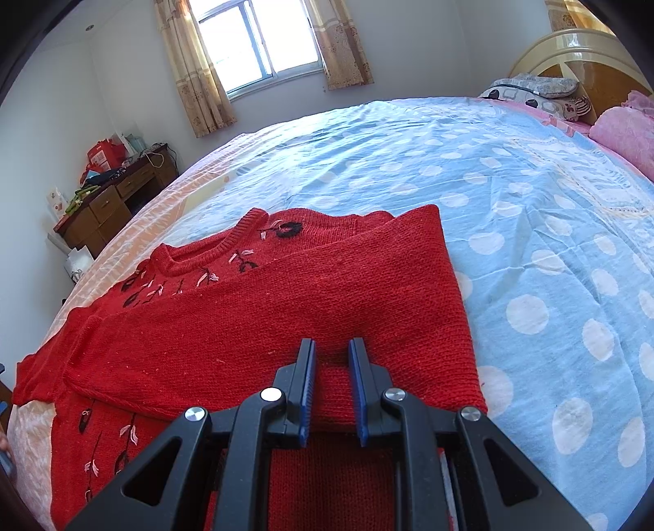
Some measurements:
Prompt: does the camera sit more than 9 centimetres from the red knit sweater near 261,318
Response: Yes

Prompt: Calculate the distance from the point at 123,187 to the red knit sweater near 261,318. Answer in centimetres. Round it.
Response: 199 centimetres

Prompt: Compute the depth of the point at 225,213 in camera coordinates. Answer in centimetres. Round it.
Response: 33 centimetres

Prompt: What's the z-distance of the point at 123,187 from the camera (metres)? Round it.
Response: 1.28 metres

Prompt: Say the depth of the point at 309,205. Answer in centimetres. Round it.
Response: 27 centimetres

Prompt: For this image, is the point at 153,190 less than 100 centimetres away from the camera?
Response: No

